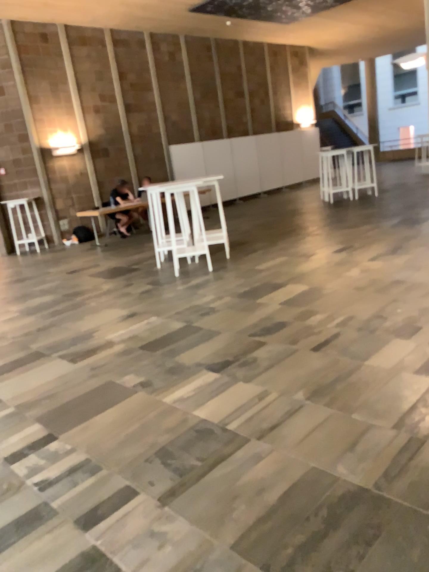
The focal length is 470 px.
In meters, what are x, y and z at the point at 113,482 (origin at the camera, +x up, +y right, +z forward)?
(-0.98, -0.48, 2.29)

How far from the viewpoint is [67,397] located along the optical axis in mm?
3221

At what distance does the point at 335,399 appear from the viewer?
272cm

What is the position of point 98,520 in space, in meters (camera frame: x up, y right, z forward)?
(-1.05, -0.50, 2.05)

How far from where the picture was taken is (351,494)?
1988 mm

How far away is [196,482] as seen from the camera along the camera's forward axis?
2193 millimetres

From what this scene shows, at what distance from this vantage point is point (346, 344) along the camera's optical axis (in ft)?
11.2

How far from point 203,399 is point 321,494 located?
3.51 feet

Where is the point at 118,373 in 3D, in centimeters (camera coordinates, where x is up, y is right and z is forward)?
(-69, -70, 350)

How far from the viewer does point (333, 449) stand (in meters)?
2.29

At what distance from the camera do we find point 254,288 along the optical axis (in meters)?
4.99

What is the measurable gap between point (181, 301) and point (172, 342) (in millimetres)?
1020

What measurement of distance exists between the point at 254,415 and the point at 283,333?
47.8 inches

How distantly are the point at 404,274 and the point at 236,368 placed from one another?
234 centimetres

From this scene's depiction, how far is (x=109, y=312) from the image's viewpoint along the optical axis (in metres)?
4.89

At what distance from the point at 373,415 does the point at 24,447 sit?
1.95 metres

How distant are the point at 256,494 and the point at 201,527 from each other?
285 mm

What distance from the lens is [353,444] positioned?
2297 mm
